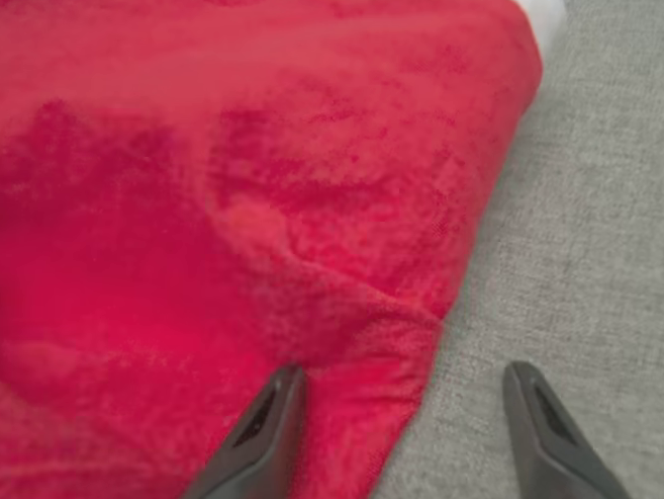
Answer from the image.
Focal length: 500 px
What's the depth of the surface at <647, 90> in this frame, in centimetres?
Approximately 13.4 centimetres.

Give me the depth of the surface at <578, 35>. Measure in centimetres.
Approximately 15.7 centimetres.

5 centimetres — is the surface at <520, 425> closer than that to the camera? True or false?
False.

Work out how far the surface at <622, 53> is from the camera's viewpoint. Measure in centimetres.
Approximately 14.6 centimetres.

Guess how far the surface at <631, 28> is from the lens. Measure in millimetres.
Approximately 150 millimetres.

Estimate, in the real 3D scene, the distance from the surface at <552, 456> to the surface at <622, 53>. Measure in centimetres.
Approximately 12.6 centimetres.

